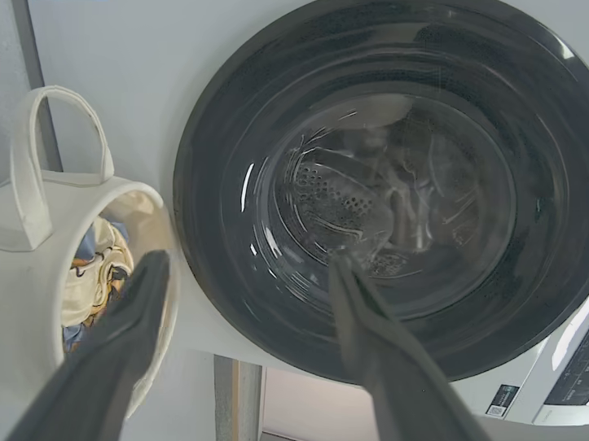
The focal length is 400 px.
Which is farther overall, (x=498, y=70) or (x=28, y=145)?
(x=498, y=70)

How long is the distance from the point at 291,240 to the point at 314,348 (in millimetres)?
155

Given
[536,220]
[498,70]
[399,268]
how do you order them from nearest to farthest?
[498,70] < [536,220] < [399,268]

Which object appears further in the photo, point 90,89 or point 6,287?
point 90,89

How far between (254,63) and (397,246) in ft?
0.993

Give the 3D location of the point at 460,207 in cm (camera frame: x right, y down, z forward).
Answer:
(20.1, -1.6, 50.7)

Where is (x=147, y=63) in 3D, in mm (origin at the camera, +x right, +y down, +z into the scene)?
(-174, -188, 464)

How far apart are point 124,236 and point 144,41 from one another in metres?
0.259

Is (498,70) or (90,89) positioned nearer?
(498,70)

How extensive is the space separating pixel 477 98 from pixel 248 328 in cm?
40.3

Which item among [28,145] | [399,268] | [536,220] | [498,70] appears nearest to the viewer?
[28,145]

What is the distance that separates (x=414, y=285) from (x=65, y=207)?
43.6cm

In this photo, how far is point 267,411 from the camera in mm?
2140

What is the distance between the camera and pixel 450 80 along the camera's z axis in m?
0.407

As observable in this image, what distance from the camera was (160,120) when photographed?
1.621 feet

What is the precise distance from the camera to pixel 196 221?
1.669 ft

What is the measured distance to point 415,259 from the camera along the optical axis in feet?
1.808

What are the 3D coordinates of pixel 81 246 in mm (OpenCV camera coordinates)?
(-209, 25, 378)

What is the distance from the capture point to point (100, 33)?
459 mm

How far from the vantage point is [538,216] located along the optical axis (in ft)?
1.524

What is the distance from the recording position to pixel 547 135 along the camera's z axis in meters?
0.413

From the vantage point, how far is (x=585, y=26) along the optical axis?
368mm

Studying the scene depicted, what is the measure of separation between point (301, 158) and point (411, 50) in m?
0.182
